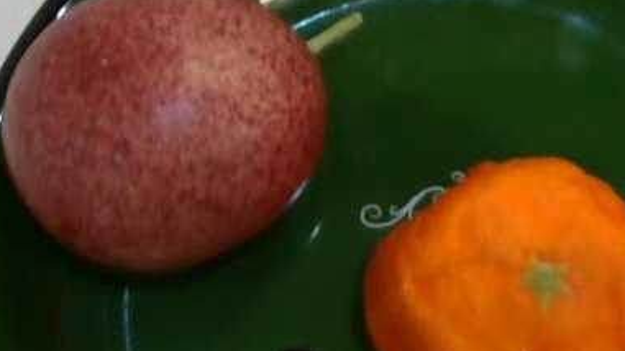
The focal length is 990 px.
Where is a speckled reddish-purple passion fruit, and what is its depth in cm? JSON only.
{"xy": [164, 112], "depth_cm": 18.9}
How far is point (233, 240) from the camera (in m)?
0.207
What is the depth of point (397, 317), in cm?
20.5
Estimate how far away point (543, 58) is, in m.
0.255
